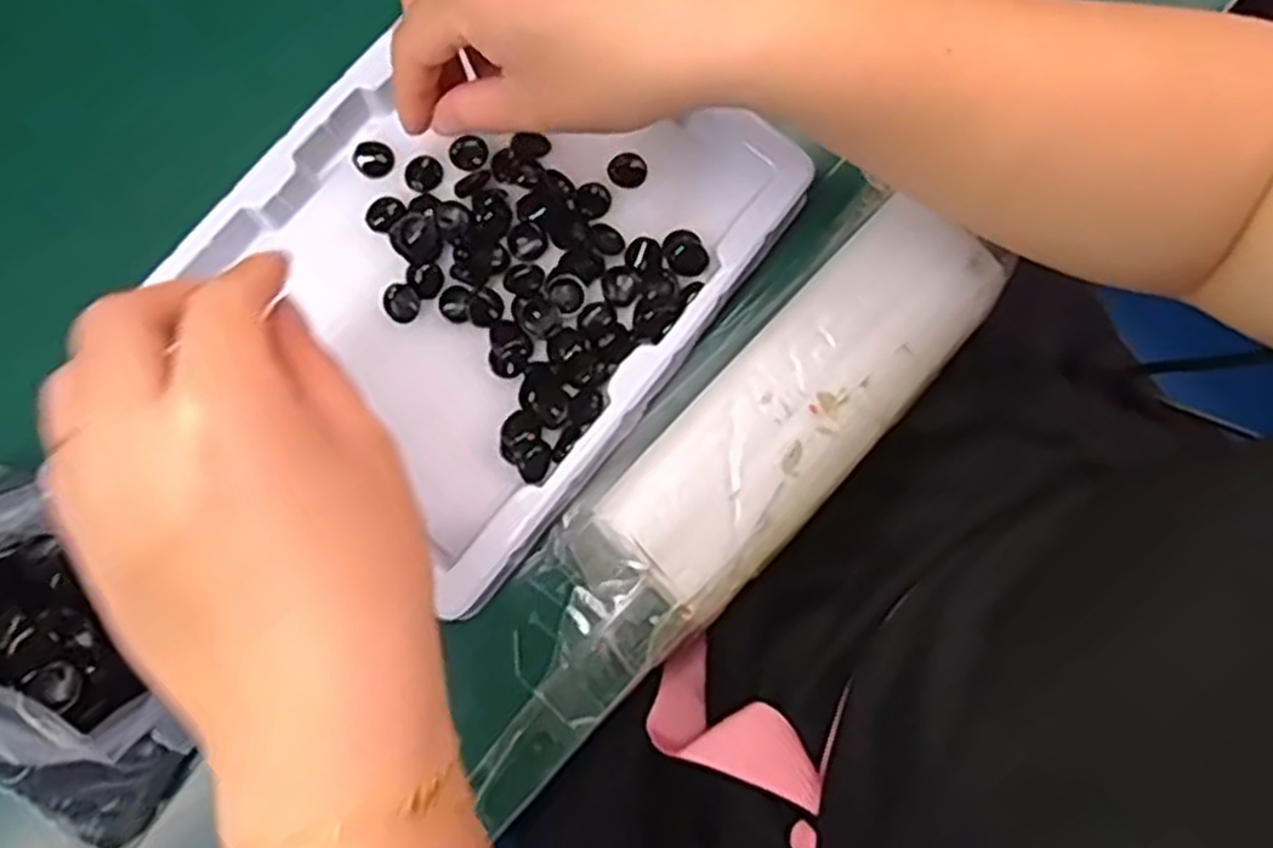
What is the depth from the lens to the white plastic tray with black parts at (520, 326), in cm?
35.7
